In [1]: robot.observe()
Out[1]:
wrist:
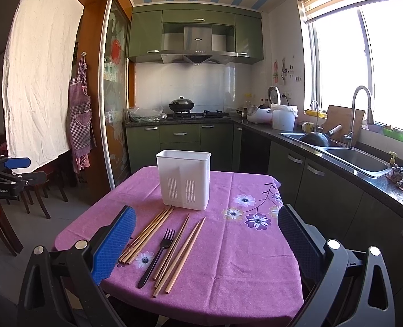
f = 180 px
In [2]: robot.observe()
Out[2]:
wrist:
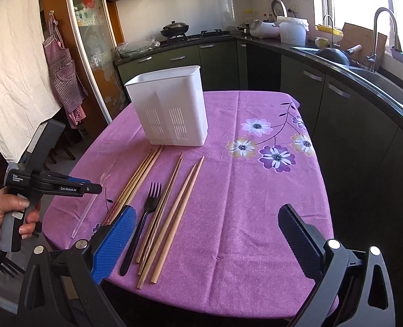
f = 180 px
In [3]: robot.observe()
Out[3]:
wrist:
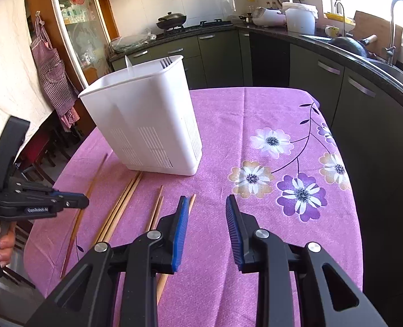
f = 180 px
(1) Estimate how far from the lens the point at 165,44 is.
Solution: The distance between the camera and the point at 165,44 comes out to 4.3 feet.
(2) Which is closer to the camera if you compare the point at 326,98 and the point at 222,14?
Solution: Of the point at 326,98 and the point at 222,14, the lower depth value goes to the point at 326,98.
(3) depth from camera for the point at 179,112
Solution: The scene depth at the point at 179,112 is 0.6 feet.
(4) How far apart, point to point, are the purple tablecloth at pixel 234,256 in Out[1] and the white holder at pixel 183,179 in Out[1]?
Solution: The straight-line distance between the purple tablecloth at pixel 234,256 in Out[1] and the white holder at pixel 183,179 in Out[1] is 0.8 feet.
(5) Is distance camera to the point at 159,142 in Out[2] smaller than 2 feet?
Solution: Yes
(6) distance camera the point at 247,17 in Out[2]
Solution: The point at 247,17 in Out[2] is at a depth of 5.3 feet.
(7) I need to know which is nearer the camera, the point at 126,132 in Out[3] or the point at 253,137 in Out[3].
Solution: Of the point at 253,137 in Out[3] and the point at 126,132 in Out[3], the one nearer the lens is the point at 126,132 in Out[3].
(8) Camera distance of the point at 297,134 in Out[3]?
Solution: The point at 297,134 in Out[3] lies at roughly 0.9 feet from the camera.
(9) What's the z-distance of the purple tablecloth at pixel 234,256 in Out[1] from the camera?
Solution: The z-distance from the camera to the purple tablecloth at pixel 234,256 in Out[1] is 1.1 feet.
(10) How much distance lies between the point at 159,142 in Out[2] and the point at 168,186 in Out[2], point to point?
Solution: The actual distance between the point at 159,142 in Out[2] and the point at 168,186 in Out[2] is close to 0.4 feet.
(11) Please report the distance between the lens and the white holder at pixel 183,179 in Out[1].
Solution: The white holder at pixel 183,179 in Out[1] appears at a camera distance of 1.5 feet.
